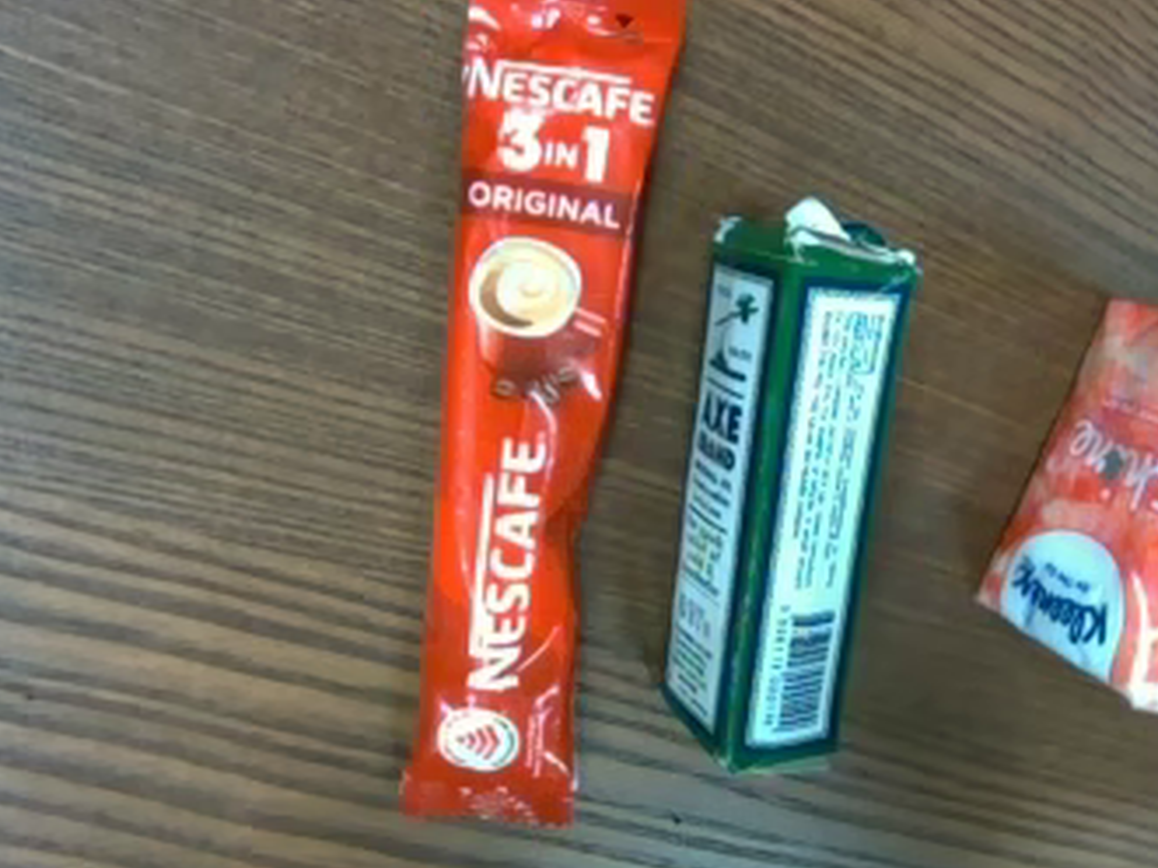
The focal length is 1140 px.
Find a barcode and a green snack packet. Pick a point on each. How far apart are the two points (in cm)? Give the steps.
Barcode: at (806, 666), depth ≈ 20.9 cm
Green snack packet: at (813, 285), depth ≈ 18.3 cm
Difference in the image plane ≈ 6.4 cm
Depth difference = 20.9 - 18.3 = 2.6 cm
Distance = √(difference in the image plane² + depth difference²) = √(6.4² + 2.6²) = 6.9 cm
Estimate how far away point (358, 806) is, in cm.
22.4
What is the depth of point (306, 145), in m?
0.18
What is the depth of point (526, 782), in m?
0.22
